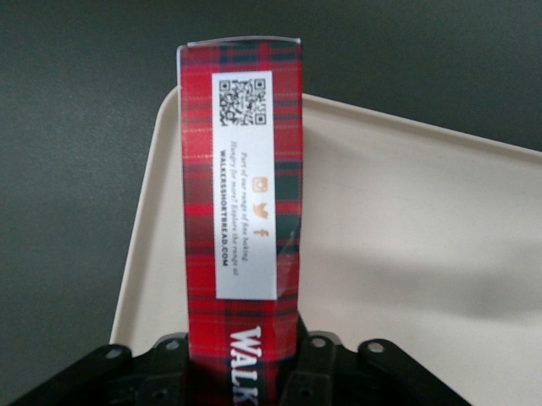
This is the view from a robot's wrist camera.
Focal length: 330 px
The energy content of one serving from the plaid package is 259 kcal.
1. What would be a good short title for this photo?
Gripper holding a tartan box
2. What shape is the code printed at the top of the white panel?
The code is square.
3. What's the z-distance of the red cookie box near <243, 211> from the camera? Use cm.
10.2 cm
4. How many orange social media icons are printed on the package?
There are three orange social media icons.
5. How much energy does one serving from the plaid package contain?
One serving contains 259 kcal.
